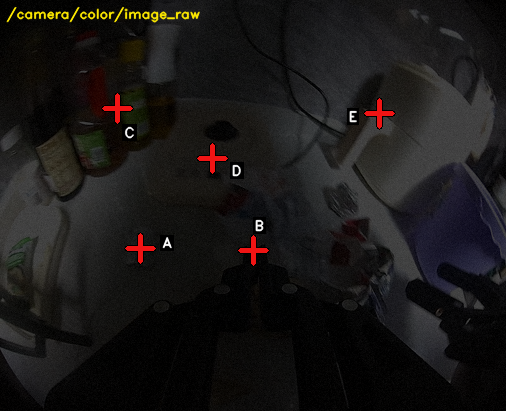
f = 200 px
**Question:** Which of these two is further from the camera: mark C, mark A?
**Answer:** mark C

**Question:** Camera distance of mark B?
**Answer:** roughly 116 mm

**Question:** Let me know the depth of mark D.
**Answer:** roughly 255 mm

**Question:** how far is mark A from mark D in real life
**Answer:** roughly 150 mm

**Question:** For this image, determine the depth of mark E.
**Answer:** roughly 279 mm

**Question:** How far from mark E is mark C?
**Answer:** roughly 443 mm

